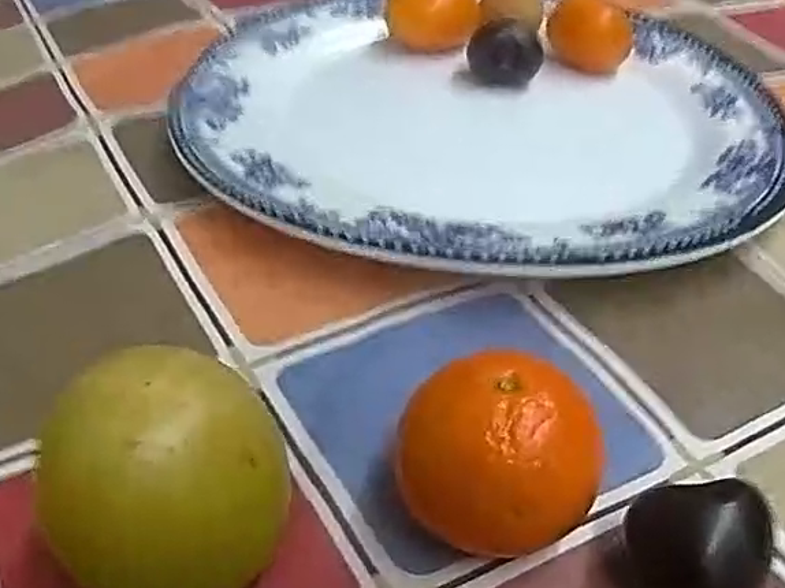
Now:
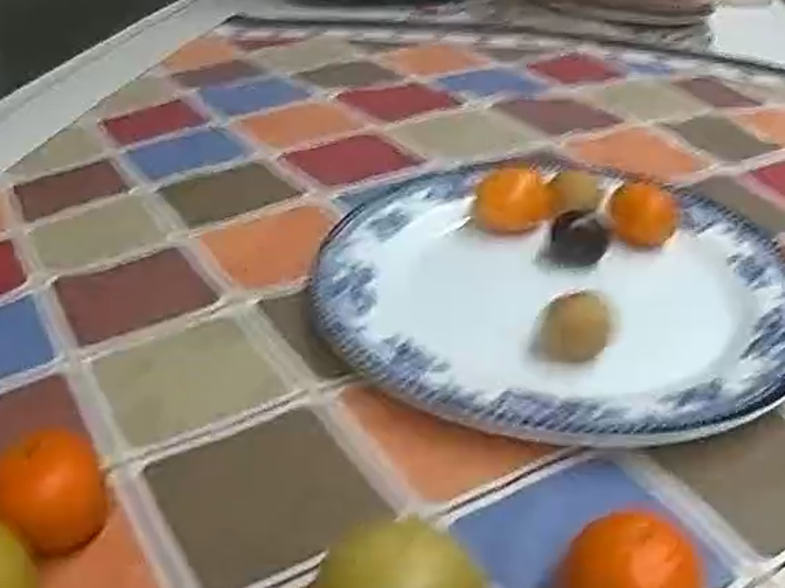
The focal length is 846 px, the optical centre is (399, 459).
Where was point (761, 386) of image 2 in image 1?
[715, 221]
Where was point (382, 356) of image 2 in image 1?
[231, 172]
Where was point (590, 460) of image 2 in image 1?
[478, 297]
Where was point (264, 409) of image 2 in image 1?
[88, 236]
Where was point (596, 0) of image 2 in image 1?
out of view
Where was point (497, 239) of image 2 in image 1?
[407, 57]
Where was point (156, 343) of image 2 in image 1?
out of view
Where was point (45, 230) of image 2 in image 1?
out of view
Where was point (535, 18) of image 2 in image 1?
out of view
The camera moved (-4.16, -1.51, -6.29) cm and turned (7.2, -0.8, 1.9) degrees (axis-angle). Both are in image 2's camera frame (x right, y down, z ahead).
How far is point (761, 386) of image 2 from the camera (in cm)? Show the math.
Same point in image 1: (715, 221)
Lens distortion: too large to triangulate
Estimated depth ≈ 28.7 cm
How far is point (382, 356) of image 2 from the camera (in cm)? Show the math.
Same point in image 1: (231, 172)
Lens distortion: too large to triangulate
Estimated depth ≈ 30.3 cm
